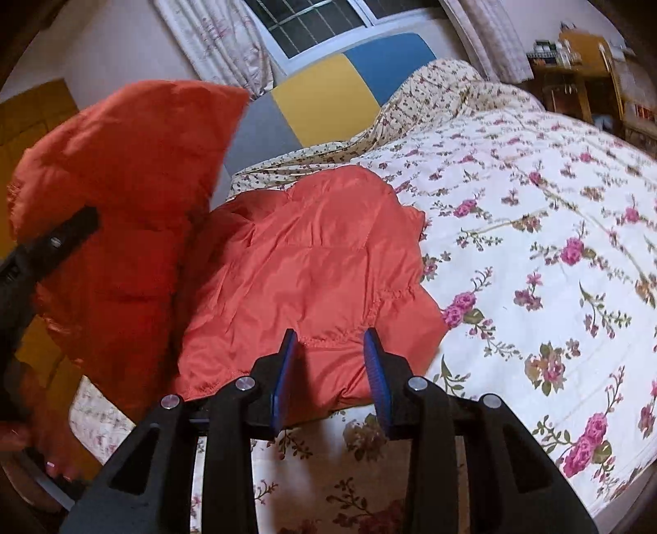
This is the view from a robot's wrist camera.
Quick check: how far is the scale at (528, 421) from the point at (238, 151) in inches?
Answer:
not in frame
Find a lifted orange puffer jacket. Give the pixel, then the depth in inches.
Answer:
(304, 263), 6.8 inches
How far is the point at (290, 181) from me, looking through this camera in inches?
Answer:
41.4 inches
